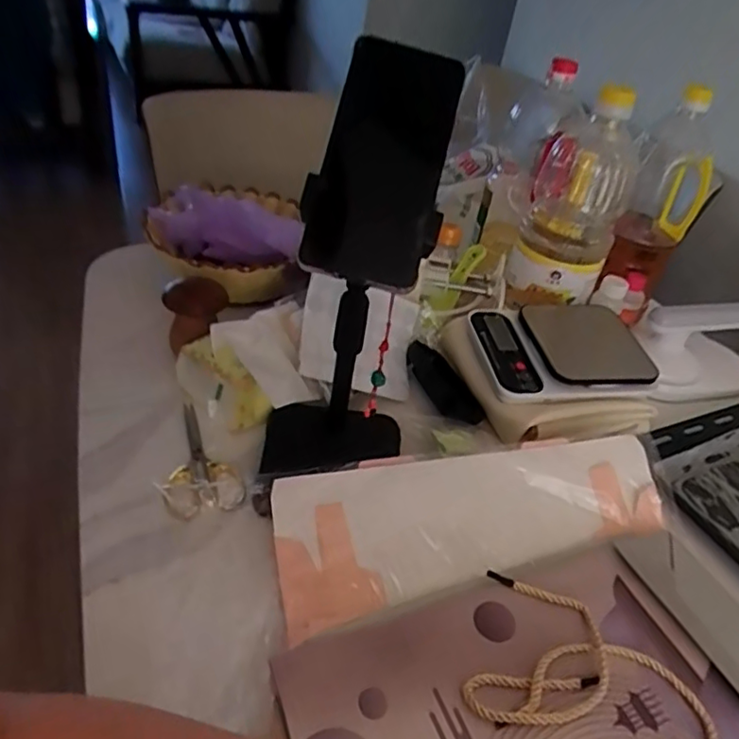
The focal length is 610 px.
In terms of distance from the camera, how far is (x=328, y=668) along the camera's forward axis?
38.1 centimetres

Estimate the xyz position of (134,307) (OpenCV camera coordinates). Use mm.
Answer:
(-252, -67, 655)

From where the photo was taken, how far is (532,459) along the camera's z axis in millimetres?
515

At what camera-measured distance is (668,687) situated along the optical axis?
39.8 centimetres

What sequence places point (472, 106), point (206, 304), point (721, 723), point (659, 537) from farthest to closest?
1. point (472, 106)
2. point (206, 304)
3. point (659, 537)
4. point (721, 723)

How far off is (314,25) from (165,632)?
1.702 meters

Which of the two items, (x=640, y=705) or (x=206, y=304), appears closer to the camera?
(x=640, y=705)

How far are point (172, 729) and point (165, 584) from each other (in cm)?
12.8

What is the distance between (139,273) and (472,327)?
0.377 metres

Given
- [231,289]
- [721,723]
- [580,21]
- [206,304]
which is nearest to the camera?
[721,723]

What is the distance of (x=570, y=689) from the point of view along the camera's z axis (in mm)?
387

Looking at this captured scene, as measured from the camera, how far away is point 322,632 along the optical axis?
0.399 m

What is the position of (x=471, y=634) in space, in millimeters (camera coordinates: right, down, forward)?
(68, 178, 410)

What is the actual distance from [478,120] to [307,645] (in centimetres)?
120.7

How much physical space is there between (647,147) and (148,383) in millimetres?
588

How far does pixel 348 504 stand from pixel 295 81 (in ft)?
5.194

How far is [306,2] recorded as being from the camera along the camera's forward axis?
5.377 ft

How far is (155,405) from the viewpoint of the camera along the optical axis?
0.566 metres

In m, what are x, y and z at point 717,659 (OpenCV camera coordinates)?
(0.241, 0.201, 0.422)

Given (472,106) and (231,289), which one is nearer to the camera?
(231,289)

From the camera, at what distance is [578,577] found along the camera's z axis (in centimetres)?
46.1

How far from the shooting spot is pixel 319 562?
0.431 m

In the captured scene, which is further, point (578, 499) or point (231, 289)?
point (231, 289)
